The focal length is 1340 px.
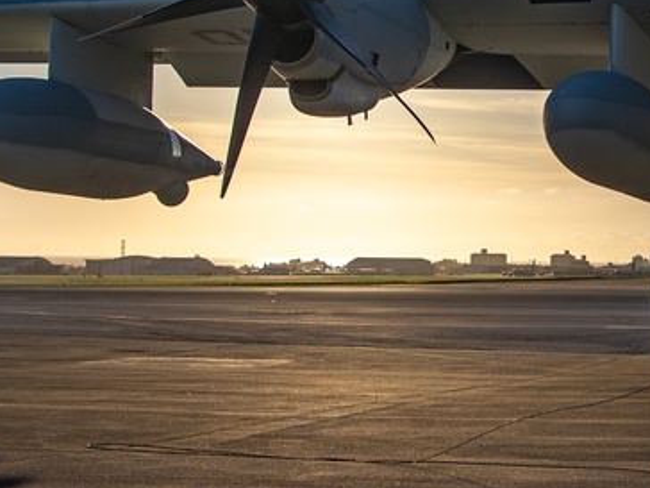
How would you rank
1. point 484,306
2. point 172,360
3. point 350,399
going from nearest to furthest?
point 350,399 → point 172,360 → point 484,306

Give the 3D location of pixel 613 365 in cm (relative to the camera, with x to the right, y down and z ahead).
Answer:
(340, 143, 1581)

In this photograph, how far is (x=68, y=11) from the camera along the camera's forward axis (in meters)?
17.1

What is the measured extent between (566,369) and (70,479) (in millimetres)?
8669

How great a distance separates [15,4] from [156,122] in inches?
104

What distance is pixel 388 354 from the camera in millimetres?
17815

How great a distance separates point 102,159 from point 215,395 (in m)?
6.19

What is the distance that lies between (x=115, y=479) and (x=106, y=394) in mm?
4849

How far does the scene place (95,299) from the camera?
39.1 meters

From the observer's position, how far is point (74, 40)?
17594mm

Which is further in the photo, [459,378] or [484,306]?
[484,306]

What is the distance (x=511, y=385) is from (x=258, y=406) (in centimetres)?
301

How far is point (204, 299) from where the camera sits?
40.5 m

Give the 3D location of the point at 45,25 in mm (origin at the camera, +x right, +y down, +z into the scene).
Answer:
(-3689, -2897, 18006)

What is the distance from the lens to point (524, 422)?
1010cm

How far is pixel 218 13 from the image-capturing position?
1686 cm

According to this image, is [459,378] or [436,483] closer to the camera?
[436,483]

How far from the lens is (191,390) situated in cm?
1278

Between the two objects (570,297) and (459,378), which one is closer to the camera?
(459,378)

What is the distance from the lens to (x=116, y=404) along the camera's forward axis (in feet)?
37.8

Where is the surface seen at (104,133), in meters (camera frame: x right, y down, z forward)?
(-2.83, -1.44, 17.58)

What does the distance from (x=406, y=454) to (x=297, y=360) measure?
8.28 m

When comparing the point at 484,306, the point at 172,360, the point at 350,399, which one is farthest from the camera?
the point at 484,306
